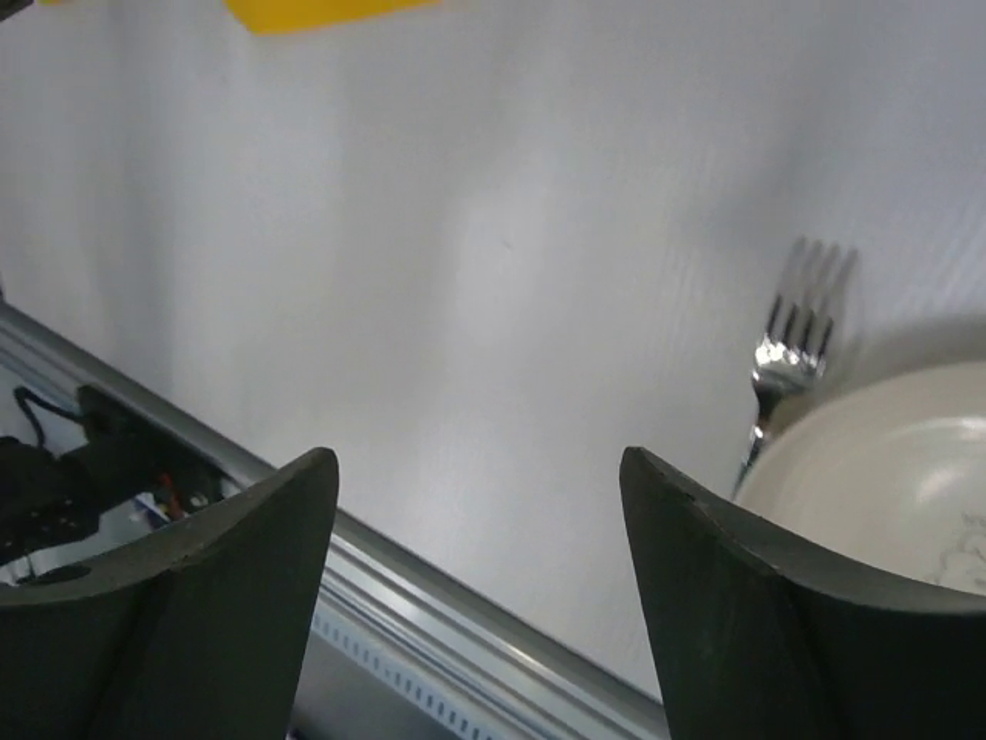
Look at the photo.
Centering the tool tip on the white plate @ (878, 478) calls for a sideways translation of 0.165 m to the right.
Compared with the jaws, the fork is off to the right.
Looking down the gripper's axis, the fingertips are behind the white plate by 0.047 m.
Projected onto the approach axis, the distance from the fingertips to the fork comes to 0.085 m.
